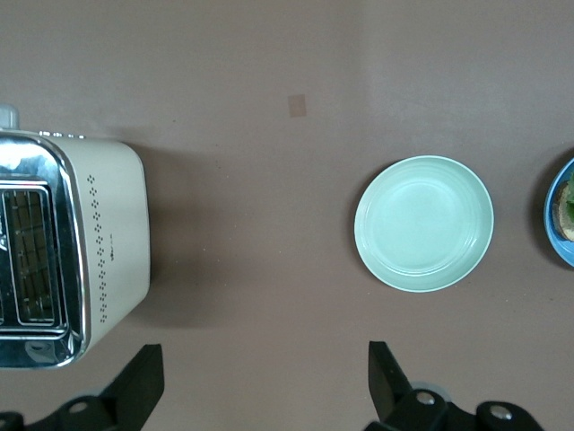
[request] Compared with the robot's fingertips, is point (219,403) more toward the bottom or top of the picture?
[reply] Bottom
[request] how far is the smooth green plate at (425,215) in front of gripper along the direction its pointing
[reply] 34.7 centimetres
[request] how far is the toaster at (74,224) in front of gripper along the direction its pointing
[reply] 17.8 centimetres
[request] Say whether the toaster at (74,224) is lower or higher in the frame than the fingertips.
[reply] Higher
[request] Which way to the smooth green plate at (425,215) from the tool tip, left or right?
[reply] Right
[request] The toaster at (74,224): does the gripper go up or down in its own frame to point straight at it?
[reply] Up
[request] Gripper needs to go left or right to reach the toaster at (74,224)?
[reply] Left
